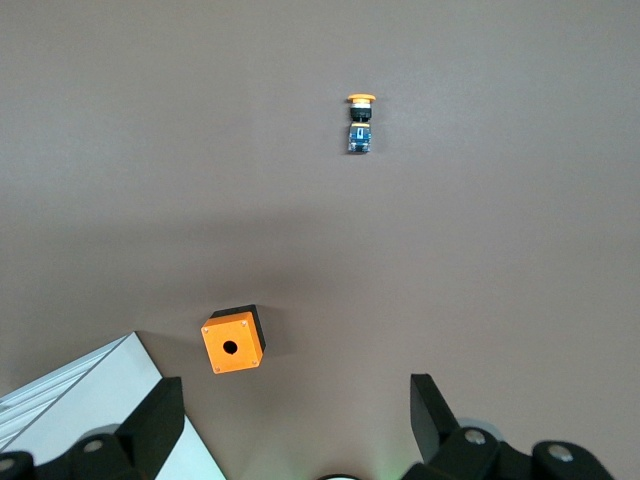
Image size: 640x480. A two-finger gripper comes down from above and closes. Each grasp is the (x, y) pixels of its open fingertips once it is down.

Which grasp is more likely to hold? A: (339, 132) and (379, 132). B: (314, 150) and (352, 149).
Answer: A

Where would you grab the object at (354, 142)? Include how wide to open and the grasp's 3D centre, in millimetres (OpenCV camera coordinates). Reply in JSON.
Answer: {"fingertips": [[342, 124], [376, 124]], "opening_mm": 47, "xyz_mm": [53, -166, 546]}

